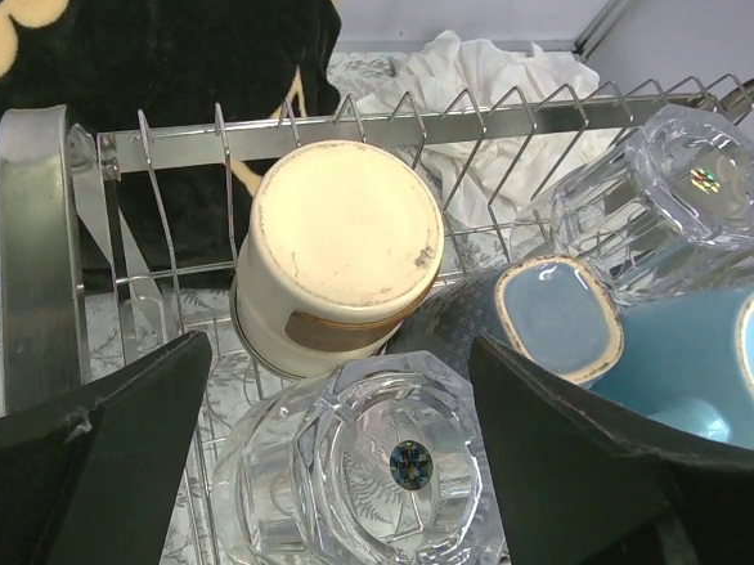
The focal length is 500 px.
Relative to the rack bar at (180, 147), the light blue cup at (683, 370) is on the right in the image.
Moving the light blue cup at (683, 370) over to the cloth at (106, 41) requires a horizontal shift in the frame to the left.
Vertical direction in the photo, the rack bar at (180, 147) to the cloth at (106, 41): up.
the rack bar at (180, 147) is the destination; in depth from the camera, the cloth at (106, 41) goes closer
depth from camera, the light blue cup at (683, 370) vs the cloth at (106, 41): closer
For the light blue cup at (683, 370) versus the cloth at (106, 41) in the camera frame, the vertical direction is down.
